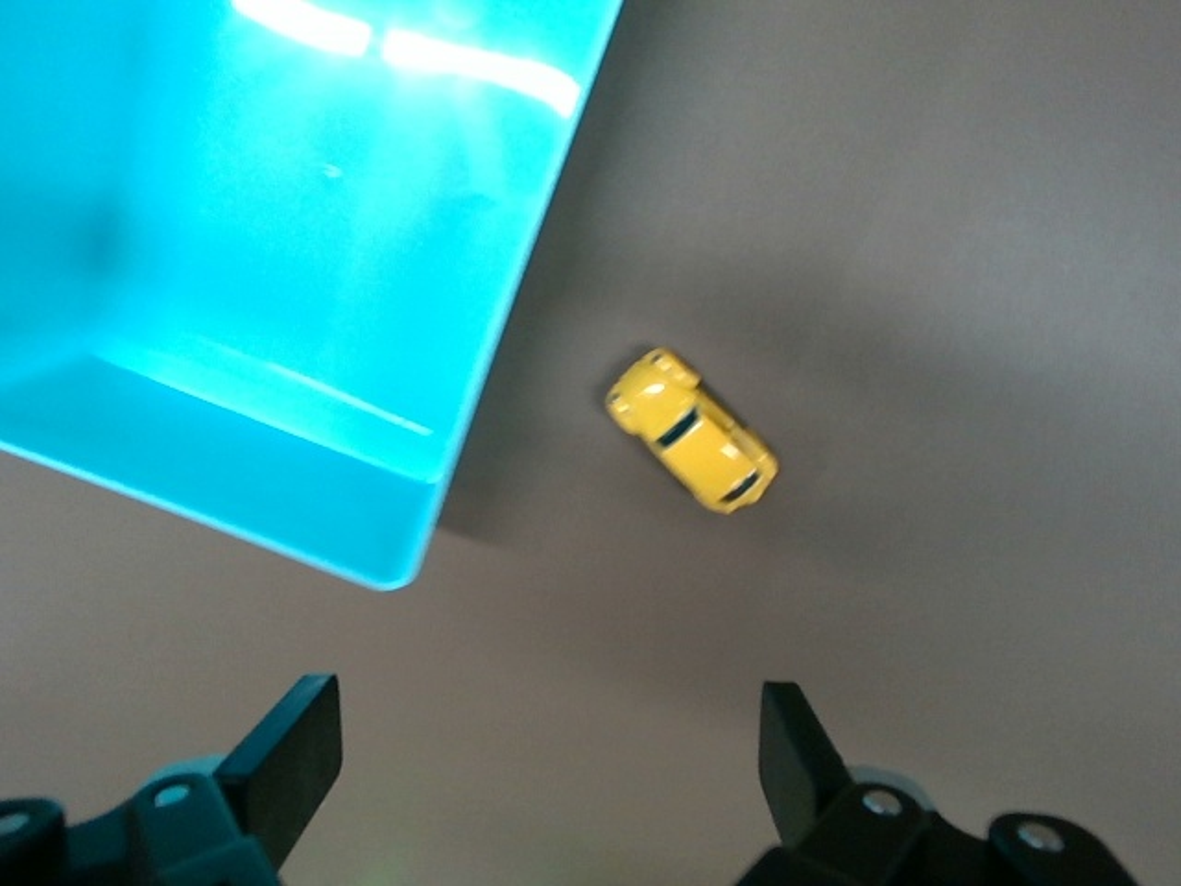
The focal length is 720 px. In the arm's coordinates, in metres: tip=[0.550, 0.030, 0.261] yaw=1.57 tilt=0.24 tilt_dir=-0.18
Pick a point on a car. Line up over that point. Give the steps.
Car: pixel (692, 429)
Spot straight below the gripper: (597, 412)
Offset right in the picture ≈ 0.053 m
Offset up in the picture ≈ -0.003 m
Picture right, in the arm's axes = (cos(yaw), sin(yaw)) = (cos(1.57), sin(1.57)) = (0.001, 1.000)
Picture up, in the arm's axes = (-sin(yaw), cos(yaw)) = (-1.000, 0.001)
Move = offset right × picture right + offset up × picture up = 0.053 × (0.001, 1.000) + (-0.003) × (-1.000, 0.001) = (0.003, 0.053) m
Goal = tip + move = (0.550, 0.030) + (0.003, 0.053) = (0.553, 0.083) m
Length of the move = √(0.003² + 0.053²) = 0.053 m
Already lined up (within 0.02 m)? 0.053 ≥ 0.02, so no
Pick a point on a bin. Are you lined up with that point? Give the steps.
Bin: pixel (399, 517)
Spot straight below the gripper: (597, 412)
Offset right in the picture ≈ -0.108 m
Offset up in the picture ≈ -0.046 m
Picture right, in the arm's axes = (cos(yaw), sin(yaw)) = (cos(1.57), sin(1.57)) = (0.001, 1.000)
Picture up, in the arm's axes = (-sin(yaw), cos(yaw)) = (-1.000, 0.001)
Move = offset right × picture right + offset up × picture up = -0.108 × (0.001, 1.000) + (-0.046) × (-1.000, 0.001) = (0.046, -0.108) m
Goal = tip + move = (0.550, 0.030) + (0.046, -0.108) = (0.596, -0.078) m
Length of the move = √(0.046² + (-0.108)²) = 0.117 m
Lined up (within 0.02 m)? 0.117 ≥ 0.02, so no
